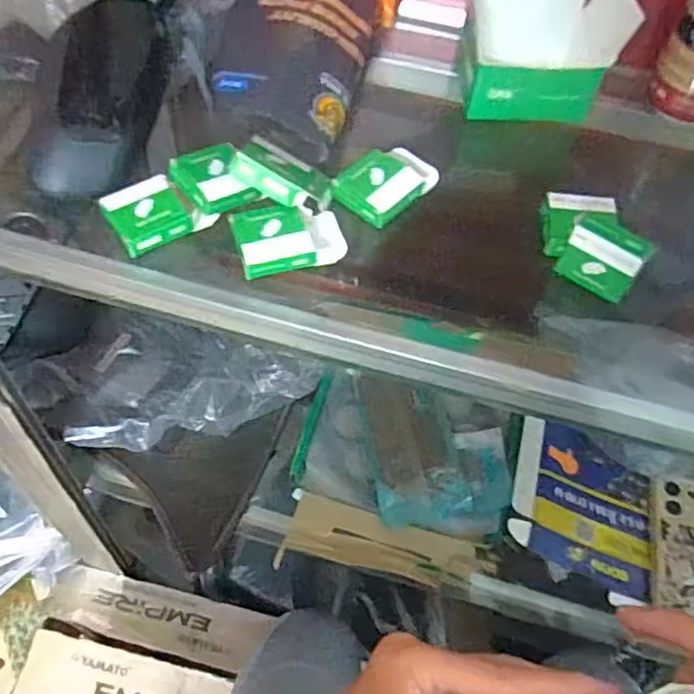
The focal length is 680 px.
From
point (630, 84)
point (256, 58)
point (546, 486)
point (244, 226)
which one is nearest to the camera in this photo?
point (244, 226)

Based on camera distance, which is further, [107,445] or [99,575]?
[99,575]

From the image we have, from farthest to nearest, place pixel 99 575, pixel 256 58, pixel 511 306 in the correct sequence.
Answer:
pixel 99 575, pixel 511 306, pixel 256 58

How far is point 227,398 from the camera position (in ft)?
2.407

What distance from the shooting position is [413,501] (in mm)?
707

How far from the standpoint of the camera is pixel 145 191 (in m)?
0.444

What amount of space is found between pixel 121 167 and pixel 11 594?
84.4 centimetres

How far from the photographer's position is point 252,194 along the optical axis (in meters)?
0.450

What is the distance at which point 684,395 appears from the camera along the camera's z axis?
2.292 feet

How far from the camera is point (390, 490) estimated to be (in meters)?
0.714

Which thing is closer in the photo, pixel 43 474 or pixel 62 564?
pixel 43 474

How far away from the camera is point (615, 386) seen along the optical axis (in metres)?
0.741

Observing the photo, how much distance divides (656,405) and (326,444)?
35.1 centimetres

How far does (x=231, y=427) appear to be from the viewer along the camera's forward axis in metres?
0.747

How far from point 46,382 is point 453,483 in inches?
17.01

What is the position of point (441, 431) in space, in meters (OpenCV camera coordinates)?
(0.106, 0.096, 0.767)

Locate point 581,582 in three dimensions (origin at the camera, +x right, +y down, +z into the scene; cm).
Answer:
(22.8, 23.2, 66.5)

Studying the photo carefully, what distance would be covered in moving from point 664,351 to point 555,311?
115 mm

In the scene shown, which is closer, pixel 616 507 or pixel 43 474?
pixel 43 474

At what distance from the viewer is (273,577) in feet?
3.046

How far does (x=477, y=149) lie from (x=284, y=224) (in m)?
0.389

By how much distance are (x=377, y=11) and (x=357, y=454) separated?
0.431 metres

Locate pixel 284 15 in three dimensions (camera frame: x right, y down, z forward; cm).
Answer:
(-4.6, -24.1, 50.2)
